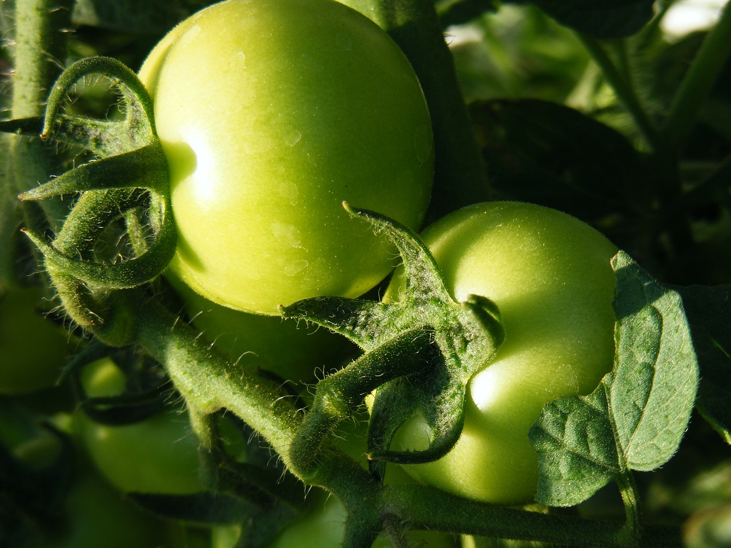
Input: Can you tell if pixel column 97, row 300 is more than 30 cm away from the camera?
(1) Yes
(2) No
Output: 2
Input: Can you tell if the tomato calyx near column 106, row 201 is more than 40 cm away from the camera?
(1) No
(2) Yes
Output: 1
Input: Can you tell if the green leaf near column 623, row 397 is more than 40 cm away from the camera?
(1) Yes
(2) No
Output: 2
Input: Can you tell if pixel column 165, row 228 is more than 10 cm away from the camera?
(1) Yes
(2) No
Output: 1
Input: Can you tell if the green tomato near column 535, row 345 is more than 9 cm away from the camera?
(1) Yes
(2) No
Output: 1
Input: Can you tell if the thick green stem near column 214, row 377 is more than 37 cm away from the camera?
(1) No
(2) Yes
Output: 1
